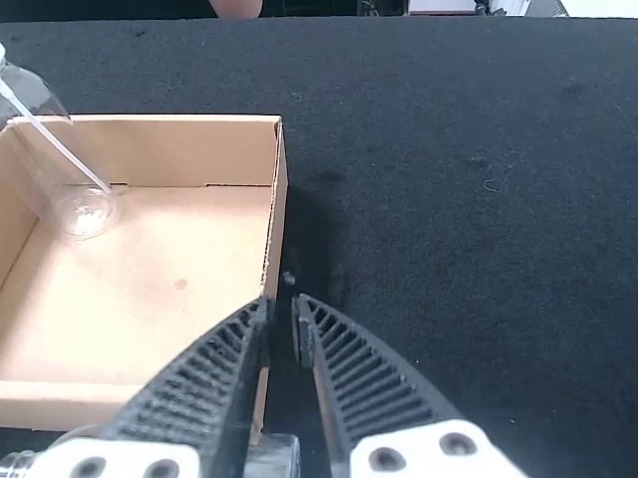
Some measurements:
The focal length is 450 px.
**Question:** So how far away from us is the point at (429,70) in this picture? In centimeters, please.
**Answer:** 31.1 centimeters or so.

**Question:** The point at (588,314) vs the point at (450,114), which is nearer the lens?
**Answer:** The closer one is the point at (588,314).

**Question:** please estimate depth for the point at (449,206)
In centimeters, please.
**Answer:** Its depth is about 24.9 centimeters.

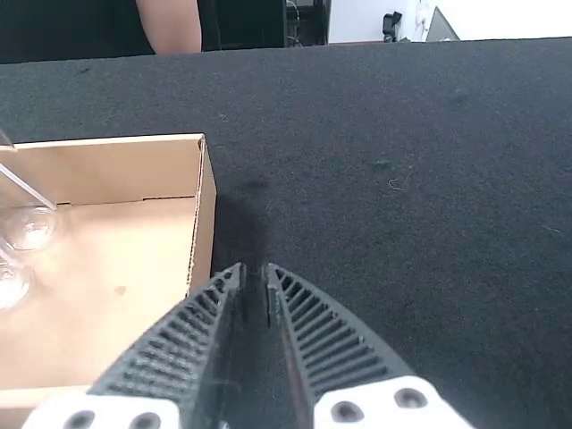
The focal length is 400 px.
**Question:** So how far away from us is the point at (441,239) in this picture? In centimeters, please.
**Answer:** 23.5 centimeters or so.

**Question:** The point at (443,315) vs the point at (532,77), which is nearer the lens?
**Answer:** The closer one is the point at (443,315).

**Question:** please estimate depth for the point at (218,68)
In centimeters, please.
**Answer:** Its depth is about 35.3 centimeters.

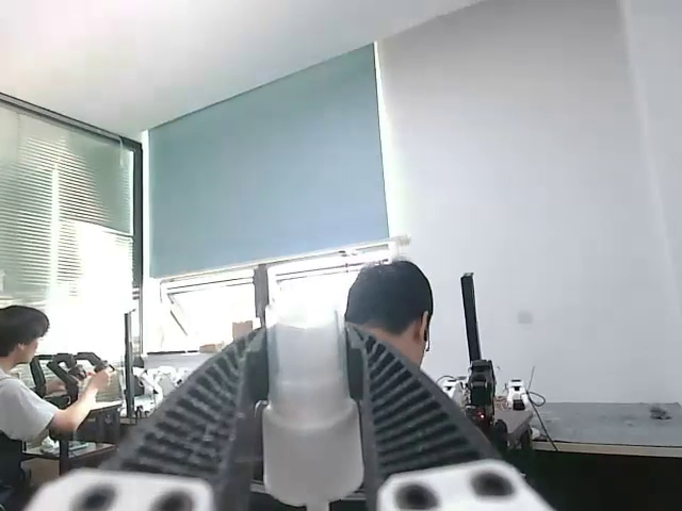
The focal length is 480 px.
**Question:** So how far away from us is the point at (415,106) in this picture? In centimeters, please.
**Answer:** 220.5 centimeters or so.

**Question:** The point at (120,155) vs the point at (498,92), which is nearer the lens?
**Answer:** The closer one is the point at (498,92).

**Question:** please estimate depth for the point at (640,269)
In centimeters, please.
**Answer:** Its depth is about 173.2 centimeters.

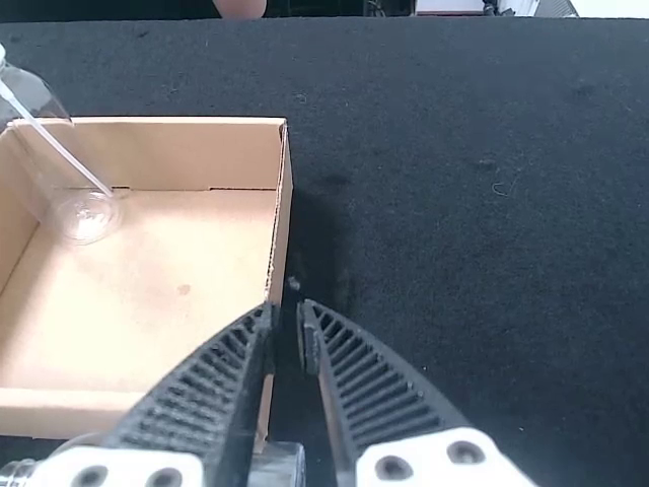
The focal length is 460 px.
**Question:** So how far away from us is the point at (521,81) in this picture? In centimeters, please.
**Answer:** 30.0 centimeters or so.

**Question:** The point at (301,40) vs the point at (372,413), which is nearer the lens?
**Answer:** The closer one is the point at (372,413).

**Question:** please estimate depth for the point at (351,122)
In centimeters, please.
**Answer:** Its depth is about 29.1 centimeters.

